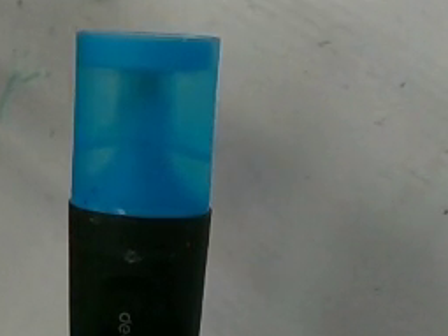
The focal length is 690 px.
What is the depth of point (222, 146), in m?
0.227
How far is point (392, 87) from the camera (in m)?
0.202
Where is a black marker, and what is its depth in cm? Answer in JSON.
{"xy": [146, 90], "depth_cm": 11.7}
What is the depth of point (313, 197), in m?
0.215
